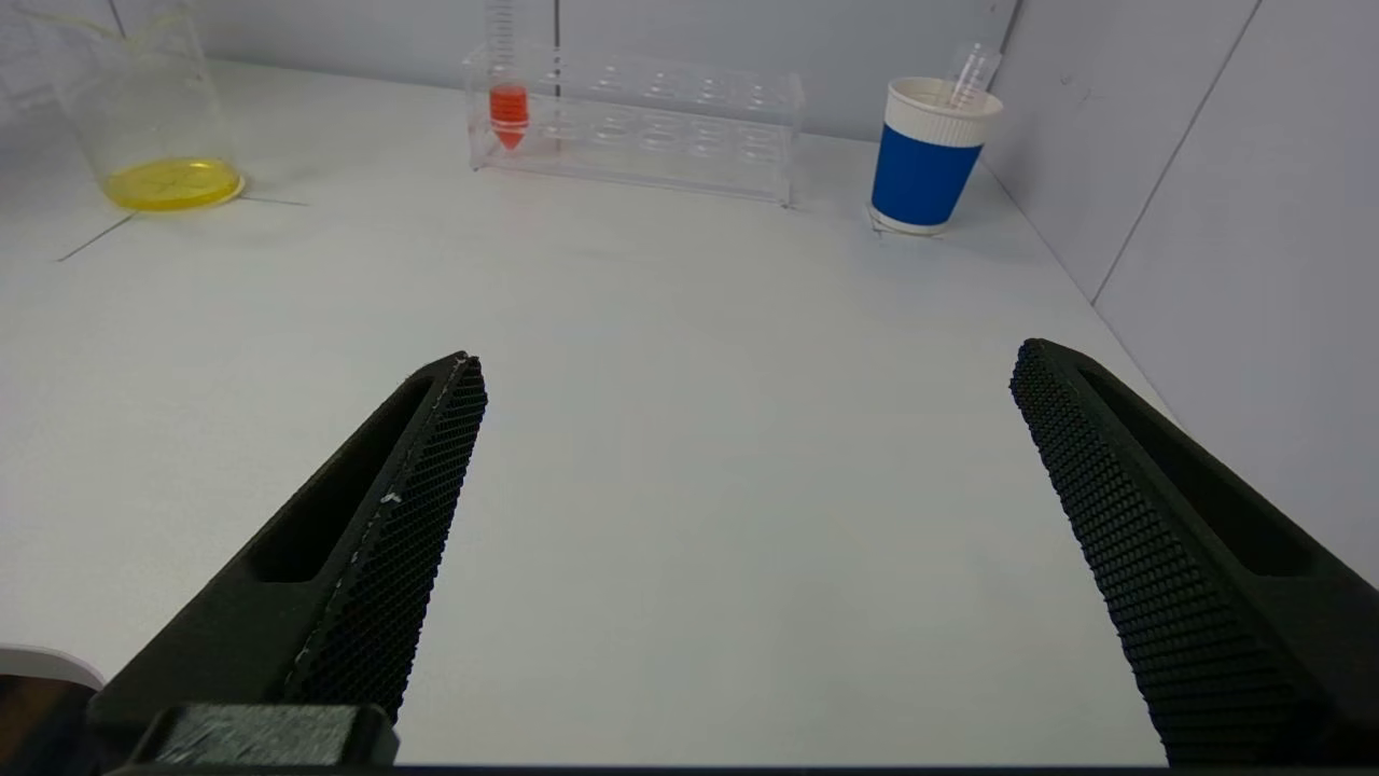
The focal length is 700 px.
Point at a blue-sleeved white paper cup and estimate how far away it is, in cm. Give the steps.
Location: (935, 133)
Edge pixels: (902, 230), (942, 106)
Apparent size = sqrt((942 - 902)**2 + (230 - 106)**2) = 130 px
Real size ~ 8.7 cm
Distance = focal length * real size / apparent size = 700 * 8.7 / 130 = 46.8 cm
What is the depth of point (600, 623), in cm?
23.6
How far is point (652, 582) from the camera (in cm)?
25.1
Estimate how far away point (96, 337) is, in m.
0.322
